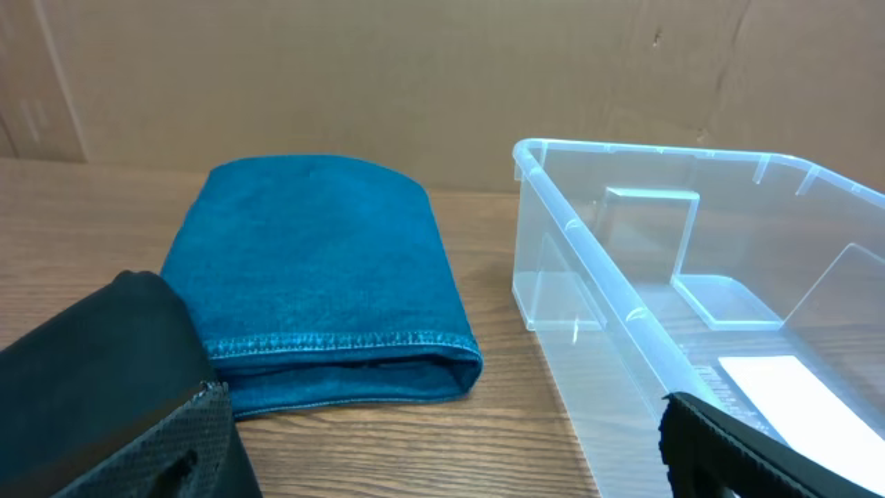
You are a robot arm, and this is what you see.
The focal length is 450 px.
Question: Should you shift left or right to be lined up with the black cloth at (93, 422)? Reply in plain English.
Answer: Left, I think.

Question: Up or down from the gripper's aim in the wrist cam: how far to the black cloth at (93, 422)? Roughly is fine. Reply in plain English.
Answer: 0.08 metres down relative to the gripper axis.

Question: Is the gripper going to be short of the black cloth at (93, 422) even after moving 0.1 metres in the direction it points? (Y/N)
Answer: N

